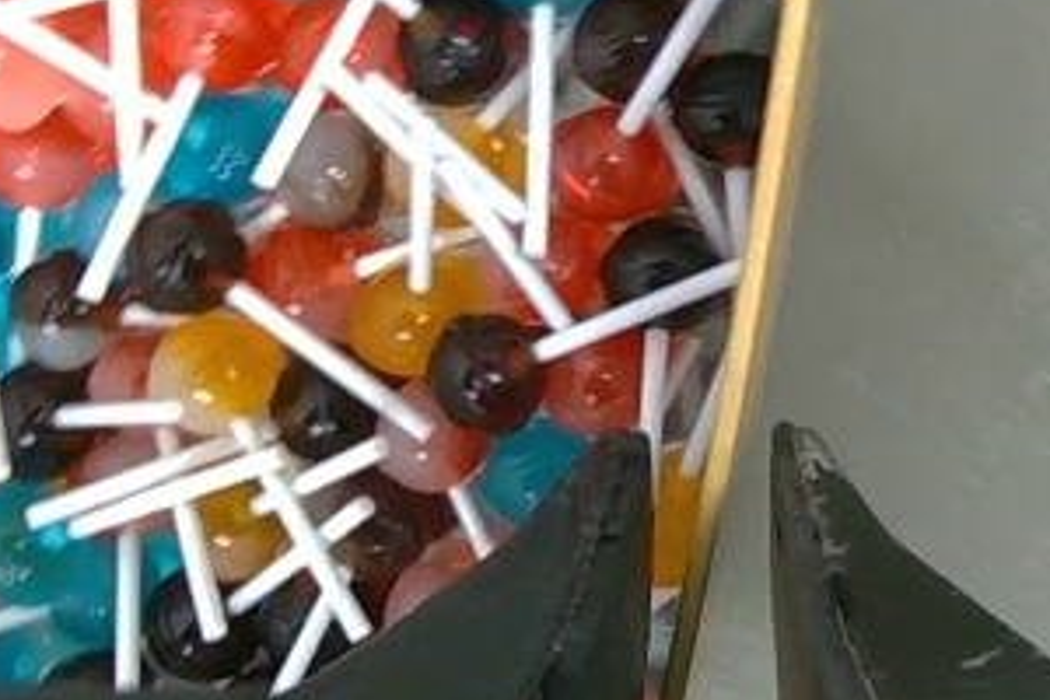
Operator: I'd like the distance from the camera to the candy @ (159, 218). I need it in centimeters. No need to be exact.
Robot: about 15 cm
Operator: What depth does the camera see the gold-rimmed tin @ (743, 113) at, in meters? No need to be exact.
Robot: about 0.14 m
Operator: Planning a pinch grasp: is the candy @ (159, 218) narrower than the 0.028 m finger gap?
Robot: yes
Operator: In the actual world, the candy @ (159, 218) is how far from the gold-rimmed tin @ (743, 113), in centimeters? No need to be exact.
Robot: about 6 cm
